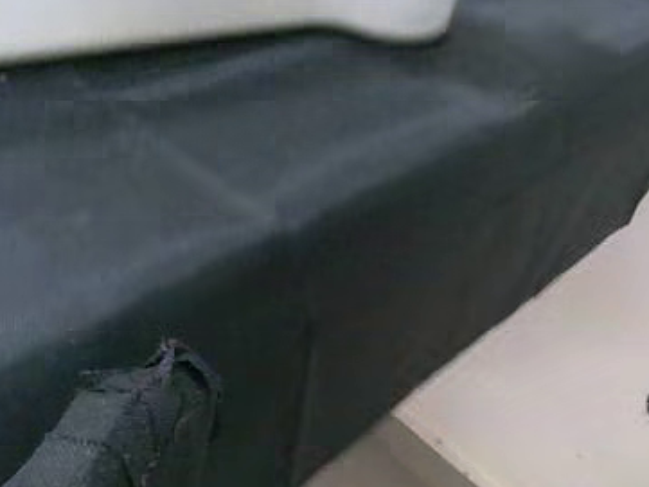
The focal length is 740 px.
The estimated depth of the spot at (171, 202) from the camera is 18.6 cm.
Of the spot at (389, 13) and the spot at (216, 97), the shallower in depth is the spot at (216, 97).
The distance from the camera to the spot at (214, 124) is 21.8 cm.
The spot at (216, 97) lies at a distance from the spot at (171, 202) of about 5.5 cm.
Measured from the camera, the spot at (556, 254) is 33.1 cm away.
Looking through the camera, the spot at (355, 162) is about 21.5 cm away.
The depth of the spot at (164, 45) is 24.9 cm.
